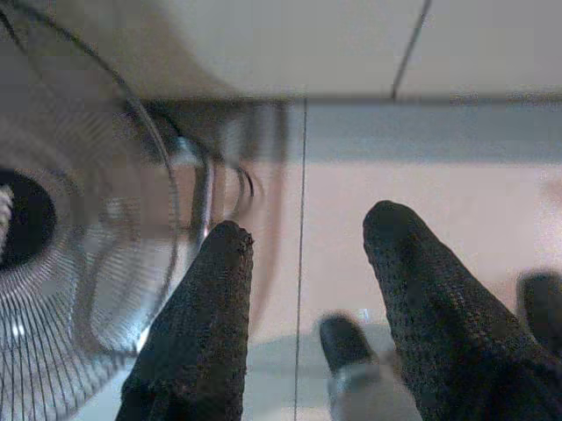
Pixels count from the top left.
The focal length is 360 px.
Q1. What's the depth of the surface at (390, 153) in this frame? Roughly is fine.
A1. 65 centimetres

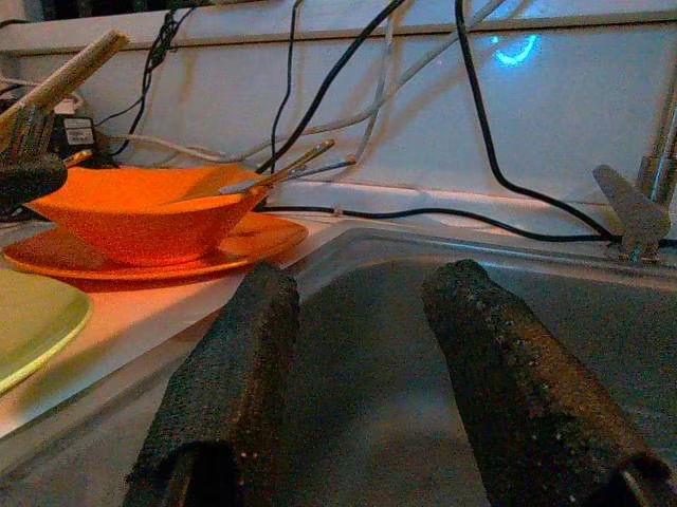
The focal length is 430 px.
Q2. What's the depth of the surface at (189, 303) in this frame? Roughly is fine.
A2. 27 centimetres

